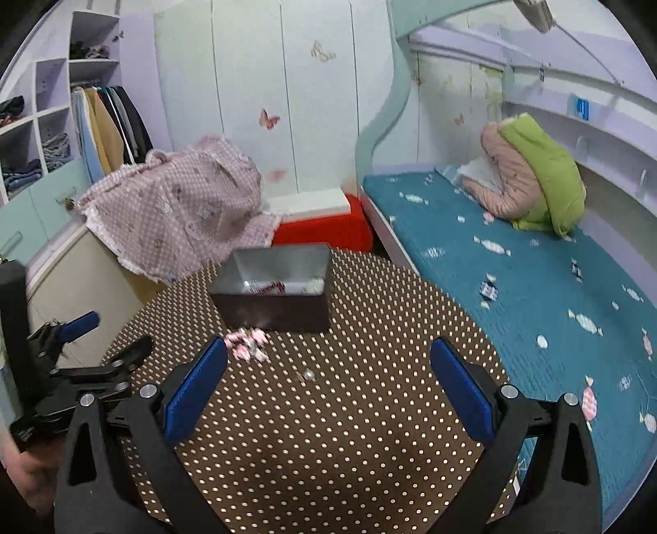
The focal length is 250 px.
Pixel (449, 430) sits 18.4 cm from the camera.
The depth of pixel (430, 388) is 22.5 cm.
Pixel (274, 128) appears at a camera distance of 129.0 cm.
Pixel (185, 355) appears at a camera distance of 28.3 cm.
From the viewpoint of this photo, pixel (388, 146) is 141.8 cm away.
